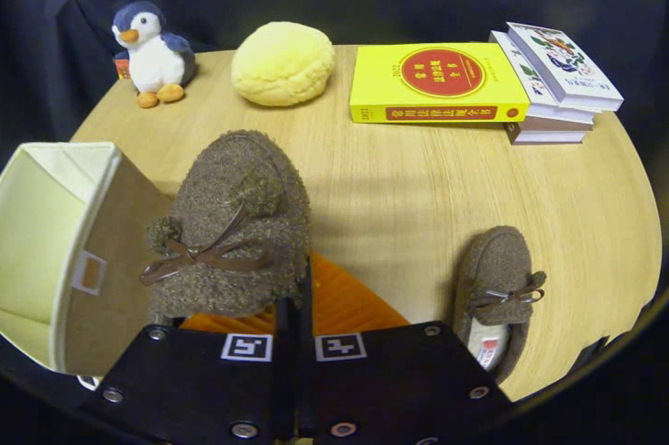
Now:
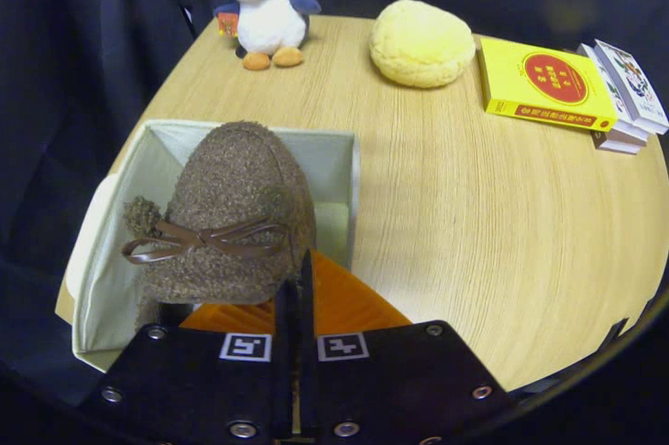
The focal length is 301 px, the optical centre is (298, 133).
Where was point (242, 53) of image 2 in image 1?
[138, 93]
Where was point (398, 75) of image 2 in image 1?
[251, 97]
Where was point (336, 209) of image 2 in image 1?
hidden
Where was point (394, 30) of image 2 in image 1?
[243, 54]
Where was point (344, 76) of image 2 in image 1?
[216, 104]
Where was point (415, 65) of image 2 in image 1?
[260, 84]
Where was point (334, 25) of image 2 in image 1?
[219, 58]
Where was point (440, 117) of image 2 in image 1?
[299, 134]
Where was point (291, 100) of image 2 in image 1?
[167, 131]
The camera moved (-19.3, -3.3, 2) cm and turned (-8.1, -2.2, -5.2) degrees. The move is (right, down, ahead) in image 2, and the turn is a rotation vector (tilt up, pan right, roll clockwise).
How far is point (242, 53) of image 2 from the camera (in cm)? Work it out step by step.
In image 1: (138, 93)
Lens distortion: too large to triangulate
Depth by eye ~ 52.8 cm
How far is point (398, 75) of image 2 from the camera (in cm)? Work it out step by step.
In image 1: (251, 97)
Lens distortion: too large to triangulate
Depth by eye ~ 41.8 cm
